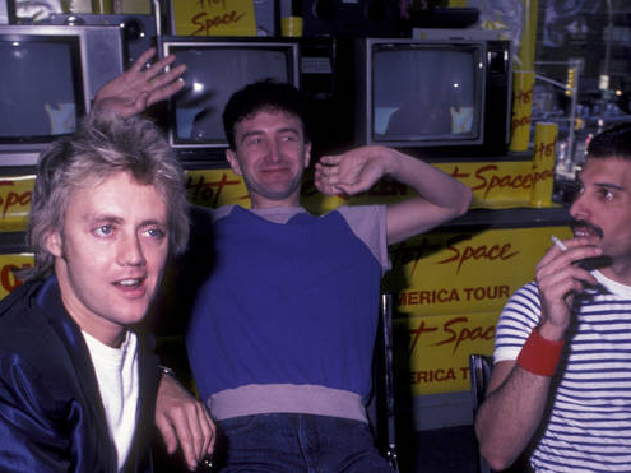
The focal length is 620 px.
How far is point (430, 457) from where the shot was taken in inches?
114

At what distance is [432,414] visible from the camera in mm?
3050

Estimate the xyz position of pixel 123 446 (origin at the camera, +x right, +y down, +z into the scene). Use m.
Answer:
(-0.40, 0.44, 1.31)

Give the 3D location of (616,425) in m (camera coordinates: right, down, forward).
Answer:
(0.73, 0.46, 1.48)

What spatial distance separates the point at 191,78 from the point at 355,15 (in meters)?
0.80

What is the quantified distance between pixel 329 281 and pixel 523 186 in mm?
1447

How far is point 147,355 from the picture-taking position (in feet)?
4.70

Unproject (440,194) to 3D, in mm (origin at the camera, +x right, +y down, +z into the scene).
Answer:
(417, -140, 2058)

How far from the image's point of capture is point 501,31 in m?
3.29

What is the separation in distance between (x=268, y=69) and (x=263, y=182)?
789 mm

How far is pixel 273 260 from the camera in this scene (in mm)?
1930

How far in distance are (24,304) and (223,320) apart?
29.5 inches

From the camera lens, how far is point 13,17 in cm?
264

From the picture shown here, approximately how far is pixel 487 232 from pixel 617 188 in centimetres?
122

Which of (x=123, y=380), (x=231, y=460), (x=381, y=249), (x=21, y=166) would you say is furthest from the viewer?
(x=21, y=166)

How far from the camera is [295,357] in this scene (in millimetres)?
1824

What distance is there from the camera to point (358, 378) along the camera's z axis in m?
1.87

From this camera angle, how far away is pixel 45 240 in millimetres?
1224

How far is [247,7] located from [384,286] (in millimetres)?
1371

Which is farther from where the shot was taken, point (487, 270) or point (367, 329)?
point (487, 270)

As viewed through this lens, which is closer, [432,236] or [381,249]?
[381,249]

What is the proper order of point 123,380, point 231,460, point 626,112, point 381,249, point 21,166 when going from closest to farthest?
1. point 123,380
2. point 231,460
3. point 381,249
4. point 21,166
5. point 626,112

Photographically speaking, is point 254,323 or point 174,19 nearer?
point 254,323
